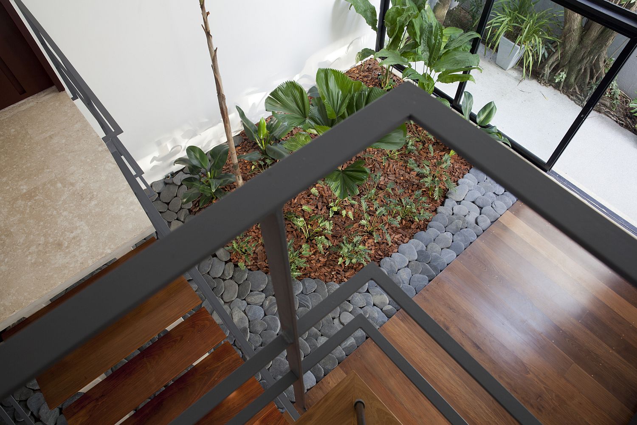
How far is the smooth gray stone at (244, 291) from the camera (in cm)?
302.9
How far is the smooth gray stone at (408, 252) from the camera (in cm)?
321.1
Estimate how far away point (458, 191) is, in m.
3.516
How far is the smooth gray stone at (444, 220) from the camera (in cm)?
336.7
